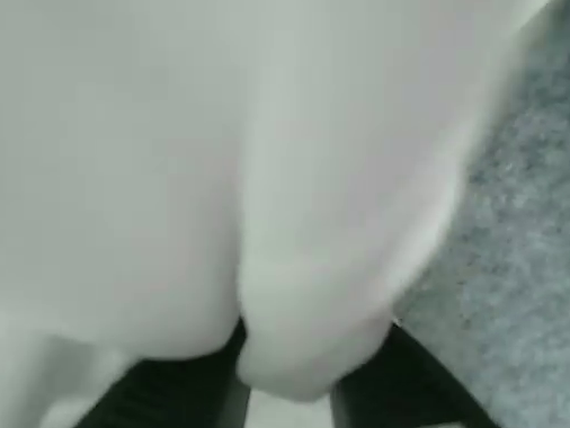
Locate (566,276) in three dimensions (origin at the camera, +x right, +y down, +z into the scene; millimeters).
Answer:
(73, 16, 129)

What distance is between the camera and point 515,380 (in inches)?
6.32

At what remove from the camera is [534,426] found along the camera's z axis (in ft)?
0.597

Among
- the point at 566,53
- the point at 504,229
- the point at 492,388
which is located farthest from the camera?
the point at 492,388

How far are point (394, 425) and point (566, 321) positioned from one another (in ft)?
0.210

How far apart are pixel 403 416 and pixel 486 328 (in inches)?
1.59

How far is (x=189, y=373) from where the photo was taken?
0.437 ft

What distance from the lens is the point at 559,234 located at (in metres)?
0.119

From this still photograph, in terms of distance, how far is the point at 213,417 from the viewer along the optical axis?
0.118m

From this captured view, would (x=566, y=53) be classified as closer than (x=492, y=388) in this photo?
Yes

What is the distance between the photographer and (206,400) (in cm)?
12.4

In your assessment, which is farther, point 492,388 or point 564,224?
point 492,388

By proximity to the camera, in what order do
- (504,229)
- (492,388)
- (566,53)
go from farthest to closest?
1. (492,388)
2. (504,229)
3. (566,53)

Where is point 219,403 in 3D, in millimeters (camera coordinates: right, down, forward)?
(-15, 45, 123)

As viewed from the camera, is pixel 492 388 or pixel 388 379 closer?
pixel 388 379

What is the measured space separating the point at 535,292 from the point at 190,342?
9.6cm

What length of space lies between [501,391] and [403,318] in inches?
2.22

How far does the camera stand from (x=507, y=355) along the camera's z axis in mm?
151

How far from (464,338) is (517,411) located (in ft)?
0.172

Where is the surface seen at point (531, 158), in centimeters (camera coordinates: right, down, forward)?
(5.1, -1.2, 10.3)

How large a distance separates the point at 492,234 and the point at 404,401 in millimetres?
45

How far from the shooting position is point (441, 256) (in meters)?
0.140

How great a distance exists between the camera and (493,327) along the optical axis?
14.1 cm
